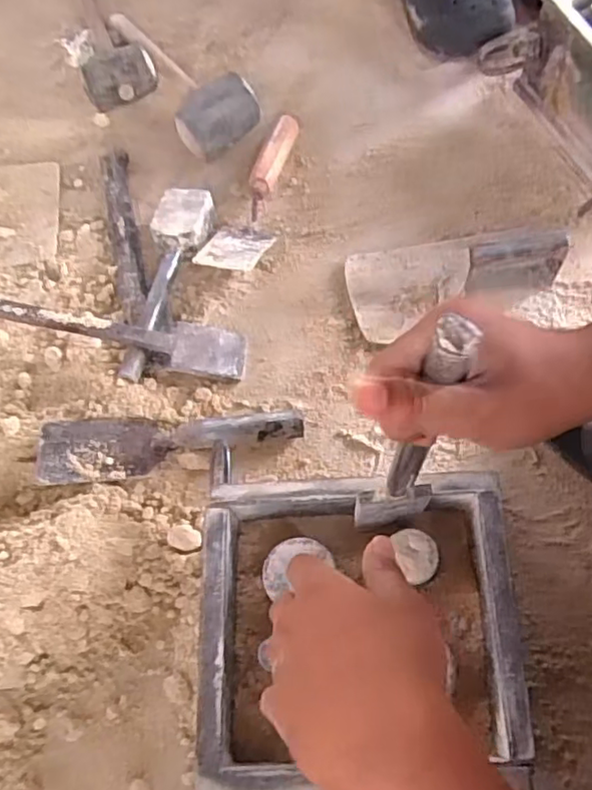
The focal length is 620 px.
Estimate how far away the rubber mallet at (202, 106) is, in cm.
81.2
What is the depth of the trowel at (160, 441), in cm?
64.4
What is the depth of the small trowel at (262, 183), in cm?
74.5
